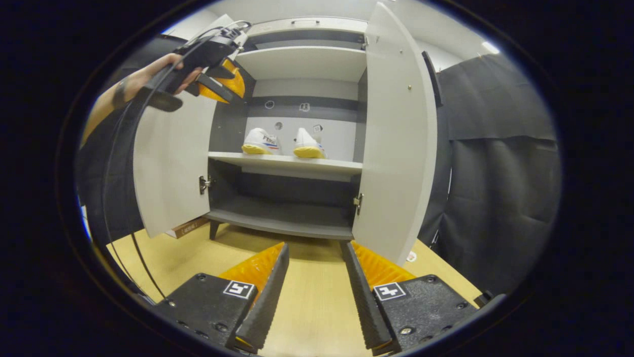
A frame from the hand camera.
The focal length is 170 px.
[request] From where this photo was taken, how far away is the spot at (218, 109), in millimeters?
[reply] 426
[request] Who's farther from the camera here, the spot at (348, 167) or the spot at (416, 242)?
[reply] spot at (416, 242)
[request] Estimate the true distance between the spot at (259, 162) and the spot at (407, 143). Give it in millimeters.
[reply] 417
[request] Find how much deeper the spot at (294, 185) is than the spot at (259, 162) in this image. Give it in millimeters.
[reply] 201
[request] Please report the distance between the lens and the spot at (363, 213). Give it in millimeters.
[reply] 356
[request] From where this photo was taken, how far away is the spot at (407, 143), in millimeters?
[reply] 190
